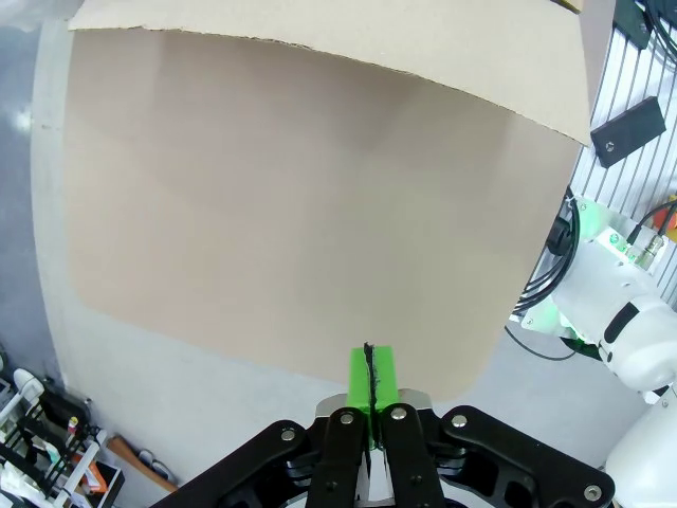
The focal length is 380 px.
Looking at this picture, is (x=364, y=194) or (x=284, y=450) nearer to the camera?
(x=284, y=450)

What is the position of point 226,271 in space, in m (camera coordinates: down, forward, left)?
(0.015, 0.430, 0.126)

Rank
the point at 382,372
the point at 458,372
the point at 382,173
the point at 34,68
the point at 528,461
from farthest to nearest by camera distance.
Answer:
the point at 34,68, the point at 458,372, the point at 382,173, the point at 382,372, the point at 528,461

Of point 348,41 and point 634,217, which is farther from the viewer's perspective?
point 634,217

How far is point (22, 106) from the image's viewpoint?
1141mm

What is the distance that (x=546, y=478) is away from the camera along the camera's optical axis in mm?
71

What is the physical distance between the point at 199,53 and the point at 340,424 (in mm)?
367

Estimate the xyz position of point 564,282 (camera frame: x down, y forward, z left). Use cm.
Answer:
(3.5, 51.1, -34.6)

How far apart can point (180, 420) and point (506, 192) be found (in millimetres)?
1778

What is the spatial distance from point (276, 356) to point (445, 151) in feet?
1.043

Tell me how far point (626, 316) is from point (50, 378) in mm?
2605

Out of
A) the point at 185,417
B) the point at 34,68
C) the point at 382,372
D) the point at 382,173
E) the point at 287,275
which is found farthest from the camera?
the point at 185,417

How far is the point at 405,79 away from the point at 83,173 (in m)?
0.386

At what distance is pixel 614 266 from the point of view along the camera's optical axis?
17.27 inches

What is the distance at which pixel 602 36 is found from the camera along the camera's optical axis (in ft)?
0.935

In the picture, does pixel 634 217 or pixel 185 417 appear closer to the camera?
pixel 634 217

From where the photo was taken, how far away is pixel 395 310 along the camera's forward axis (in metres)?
0.436

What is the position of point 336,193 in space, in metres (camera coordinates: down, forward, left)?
(-0.066, 0.383, -0.001)

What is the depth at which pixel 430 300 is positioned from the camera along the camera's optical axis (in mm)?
426

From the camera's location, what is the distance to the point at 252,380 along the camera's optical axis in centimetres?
146.5

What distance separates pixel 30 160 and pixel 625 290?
194.5 cm

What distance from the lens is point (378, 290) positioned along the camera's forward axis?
426mm

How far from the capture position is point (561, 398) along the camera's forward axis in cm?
126.2
